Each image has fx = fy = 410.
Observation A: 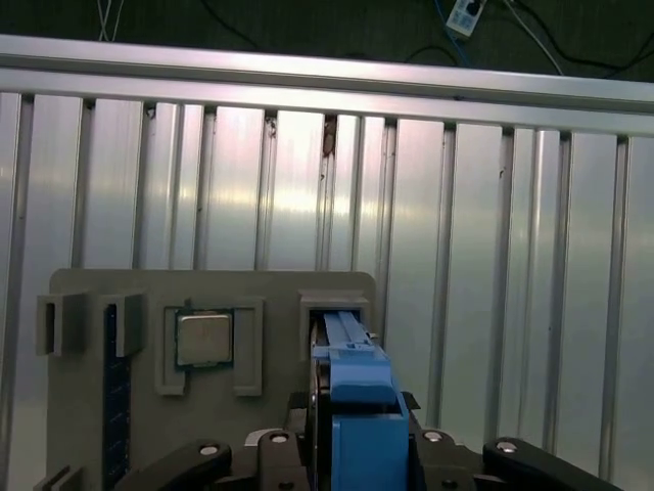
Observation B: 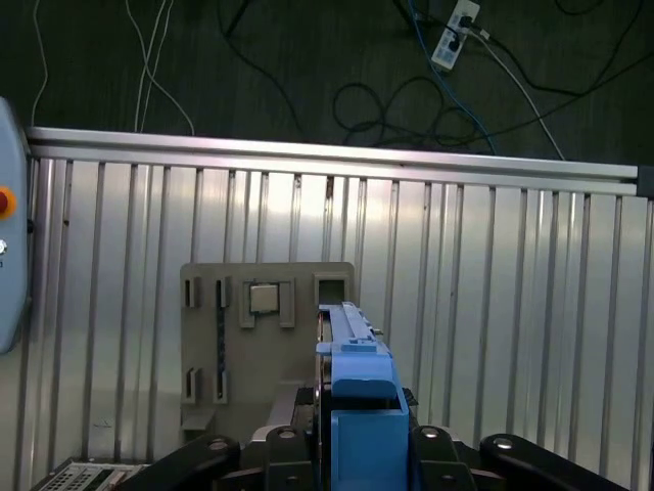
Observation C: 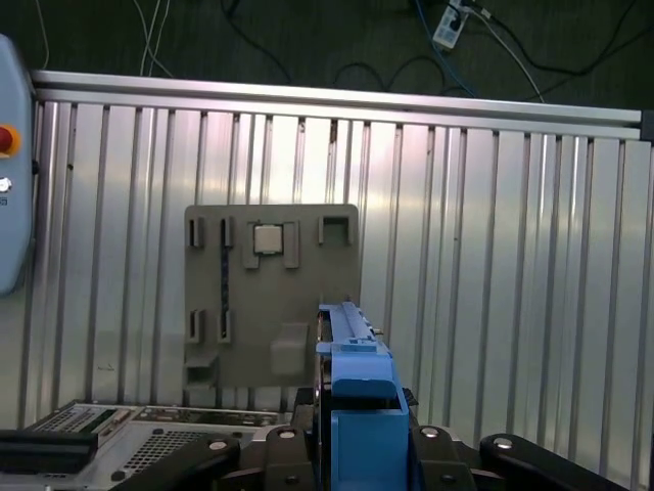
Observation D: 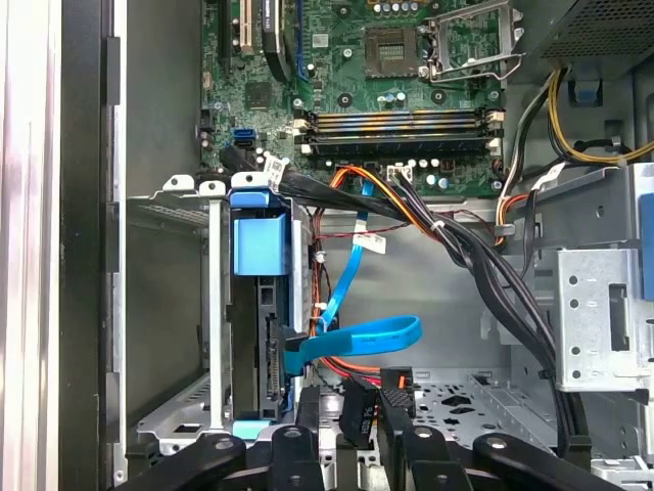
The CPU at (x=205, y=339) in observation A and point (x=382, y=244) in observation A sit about 13 centimetres from each other.
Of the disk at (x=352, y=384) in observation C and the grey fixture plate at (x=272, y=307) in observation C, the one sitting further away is the grey fixture plate.
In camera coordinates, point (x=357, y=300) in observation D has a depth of 34 centimetres.
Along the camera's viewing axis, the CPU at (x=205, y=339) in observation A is 25 centimetres out.
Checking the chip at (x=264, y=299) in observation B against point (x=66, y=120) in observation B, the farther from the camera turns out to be point (x=66, y=120) in observation B.
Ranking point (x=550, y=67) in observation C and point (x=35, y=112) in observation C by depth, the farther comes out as point (x=550, y=67) in observation C.
